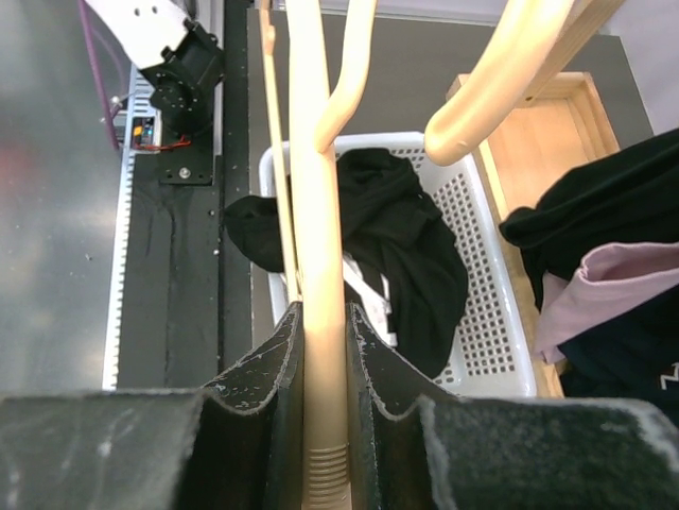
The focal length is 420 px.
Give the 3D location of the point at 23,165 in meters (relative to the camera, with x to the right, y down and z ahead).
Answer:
(-0.406, -0.120, 0.529)

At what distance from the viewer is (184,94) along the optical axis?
466mm

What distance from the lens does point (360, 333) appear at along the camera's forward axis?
113 mm

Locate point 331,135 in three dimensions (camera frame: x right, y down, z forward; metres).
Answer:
(-0.002, -0.034, 0.116)

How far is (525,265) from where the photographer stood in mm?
538

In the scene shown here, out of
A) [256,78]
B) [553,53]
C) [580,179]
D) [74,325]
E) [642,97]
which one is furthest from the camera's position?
[642,97]

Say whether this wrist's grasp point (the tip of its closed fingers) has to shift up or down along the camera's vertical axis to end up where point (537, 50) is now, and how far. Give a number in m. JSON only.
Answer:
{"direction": "up", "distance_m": 0.050}

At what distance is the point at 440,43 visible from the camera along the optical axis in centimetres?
71.2

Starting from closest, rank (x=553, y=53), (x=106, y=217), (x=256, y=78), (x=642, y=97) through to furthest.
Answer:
(x=106, y=217), (x=553, y=53), (x=256, y=78), (x=642, y=97)

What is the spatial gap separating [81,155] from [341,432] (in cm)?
58.3

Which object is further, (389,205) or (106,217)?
(106,217)

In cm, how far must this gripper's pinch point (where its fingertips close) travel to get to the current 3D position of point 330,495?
5.8

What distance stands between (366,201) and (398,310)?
114 millimetres

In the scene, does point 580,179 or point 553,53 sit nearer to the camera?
point 580,179

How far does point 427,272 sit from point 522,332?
13.2 cm

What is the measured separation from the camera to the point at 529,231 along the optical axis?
0.422 metres

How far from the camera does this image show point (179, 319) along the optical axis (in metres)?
0.503

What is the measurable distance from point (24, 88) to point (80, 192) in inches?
6.99

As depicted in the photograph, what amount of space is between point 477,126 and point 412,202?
38.8 centimetres

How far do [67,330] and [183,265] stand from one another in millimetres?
148

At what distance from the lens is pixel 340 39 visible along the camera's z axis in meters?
0.676

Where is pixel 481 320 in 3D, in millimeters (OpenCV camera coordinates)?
(172, 75, 504)

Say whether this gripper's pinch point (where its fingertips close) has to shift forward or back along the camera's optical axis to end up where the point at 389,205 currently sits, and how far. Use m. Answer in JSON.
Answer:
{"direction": "forward", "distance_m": 0.281}

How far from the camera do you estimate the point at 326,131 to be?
0.115 metres

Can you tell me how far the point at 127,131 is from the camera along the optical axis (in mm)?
569

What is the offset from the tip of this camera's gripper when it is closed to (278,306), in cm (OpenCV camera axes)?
(-5.8, 2.9, 27.5)
